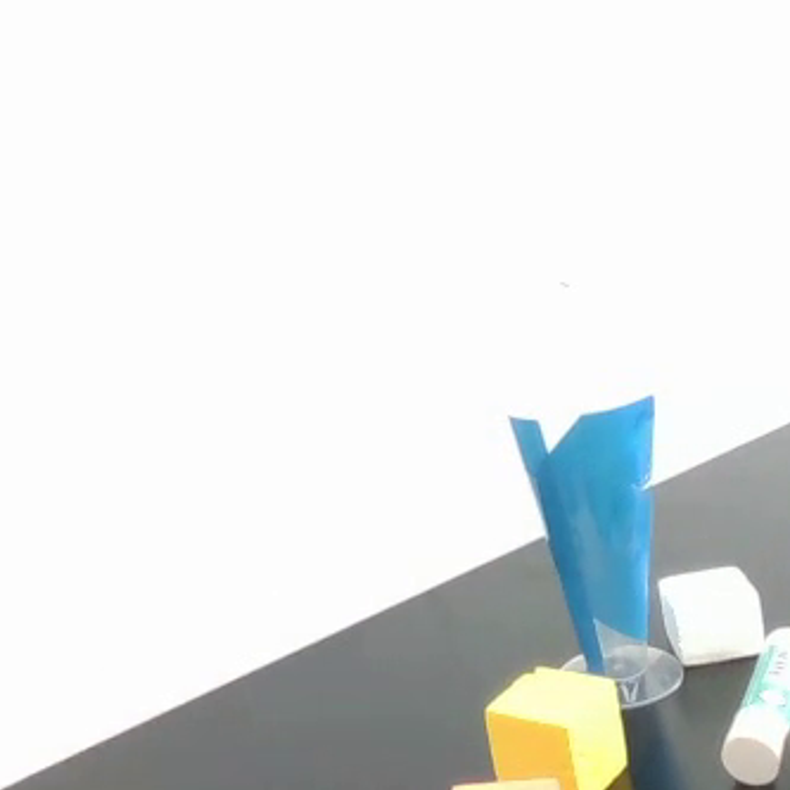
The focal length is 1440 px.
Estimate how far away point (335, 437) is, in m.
0.720
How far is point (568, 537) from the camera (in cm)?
58.6
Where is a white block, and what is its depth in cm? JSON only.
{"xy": [715, 620], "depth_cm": 62.3}
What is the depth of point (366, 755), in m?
0.596
